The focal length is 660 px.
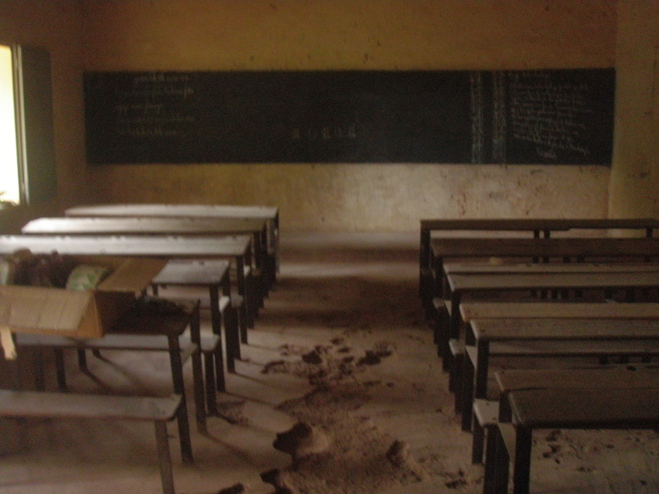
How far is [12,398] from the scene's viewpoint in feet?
7.01

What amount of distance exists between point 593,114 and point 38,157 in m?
4.98

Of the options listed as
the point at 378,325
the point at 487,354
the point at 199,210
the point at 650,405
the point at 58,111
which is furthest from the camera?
the point at 58,111

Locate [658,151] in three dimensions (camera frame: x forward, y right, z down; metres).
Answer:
(5.31, 2.63, -0.76)

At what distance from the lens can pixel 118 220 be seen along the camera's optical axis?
412 cm

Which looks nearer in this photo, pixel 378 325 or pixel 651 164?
pixel 378 325

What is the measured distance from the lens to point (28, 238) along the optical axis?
342cm

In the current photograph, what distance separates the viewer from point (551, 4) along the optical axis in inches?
245

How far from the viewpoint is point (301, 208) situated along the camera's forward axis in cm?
661

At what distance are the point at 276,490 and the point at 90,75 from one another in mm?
5391

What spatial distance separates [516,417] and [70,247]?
236 centimetres

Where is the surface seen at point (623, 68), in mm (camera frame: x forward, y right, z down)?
(6055, 2676, -1632)

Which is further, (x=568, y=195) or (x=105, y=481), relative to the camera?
(x=568, y=195)

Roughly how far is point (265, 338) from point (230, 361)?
0.52 metres

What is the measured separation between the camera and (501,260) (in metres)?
5.05

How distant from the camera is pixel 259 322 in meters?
3.91

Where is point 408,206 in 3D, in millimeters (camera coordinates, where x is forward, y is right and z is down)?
(6559, 780, -399)

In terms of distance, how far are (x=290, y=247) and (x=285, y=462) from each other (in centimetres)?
376

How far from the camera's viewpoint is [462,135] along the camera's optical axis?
6.41 m

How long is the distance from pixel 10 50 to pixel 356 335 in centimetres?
355

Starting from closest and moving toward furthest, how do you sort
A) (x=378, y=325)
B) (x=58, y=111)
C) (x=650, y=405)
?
1. (x=650, y=405)
2. (x=378, y=325)
3. (x=58, y=111)

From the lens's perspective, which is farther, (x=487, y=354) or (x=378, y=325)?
(x=378, y=325)

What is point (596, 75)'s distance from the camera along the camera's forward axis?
6.27m
